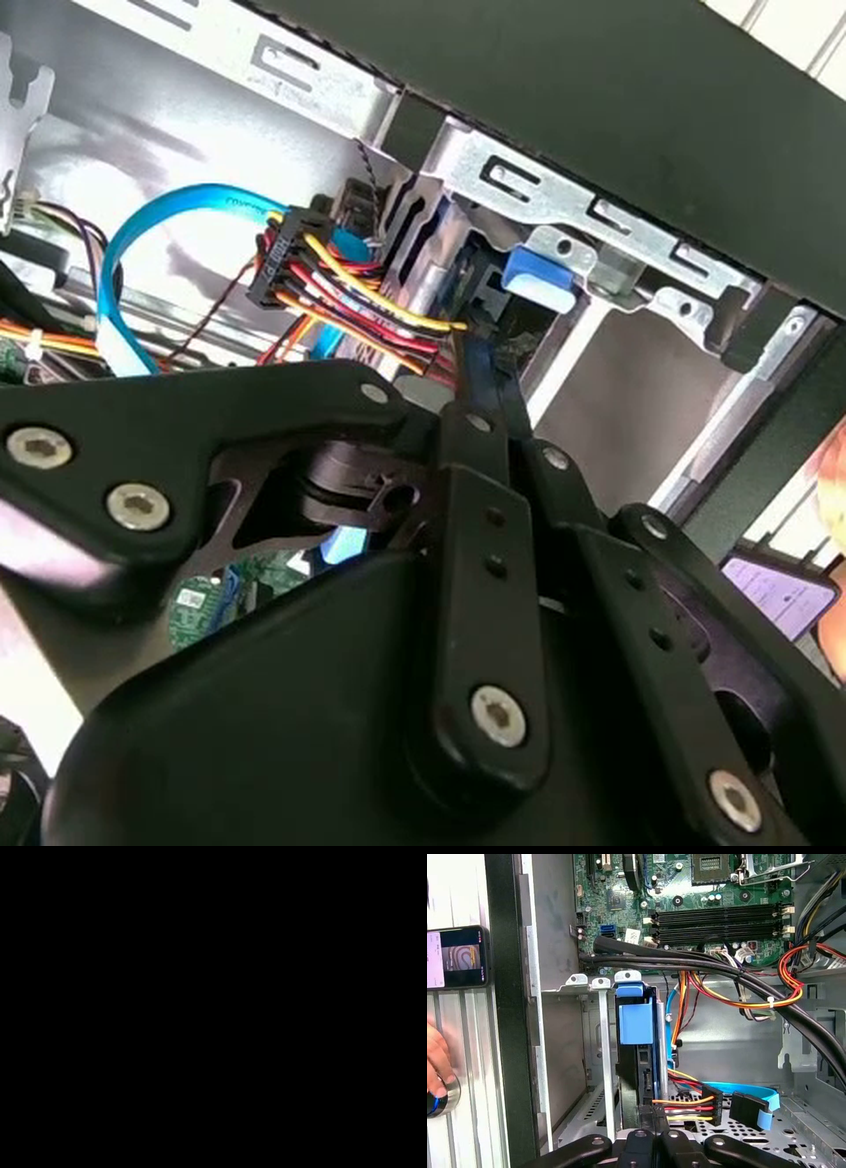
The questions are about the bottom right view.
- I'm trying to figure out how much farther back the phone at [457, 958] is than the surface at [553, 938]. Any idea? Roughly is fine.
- About 9 cm.
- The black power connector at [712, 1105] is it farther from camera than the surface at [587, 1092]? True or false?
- False.
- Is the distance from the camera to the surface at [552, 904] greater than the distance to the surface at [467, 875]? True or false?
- False.
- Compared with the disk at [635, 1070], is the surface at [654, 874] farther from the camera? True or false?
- True.
